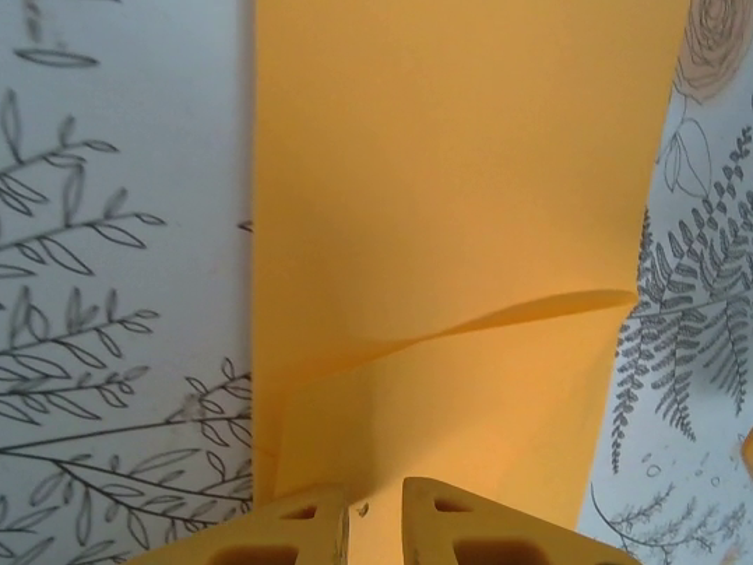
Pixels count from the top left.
Q1. Gripper needs to go left or right to reach the orange sheet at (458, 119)? Answer in JSON.
A1. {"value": "right"}

Q2. How far must the jaws travel forward to reach the level of the orange sheet, in m? Answer in JSON.
A2. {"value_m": 0.03}

Q3. What vertical jog, in the end effector's frame, puts the fingertips in line with the orange sheet, in m? Answer in JSON. Count up as positive.
A3. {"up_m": 0.06}

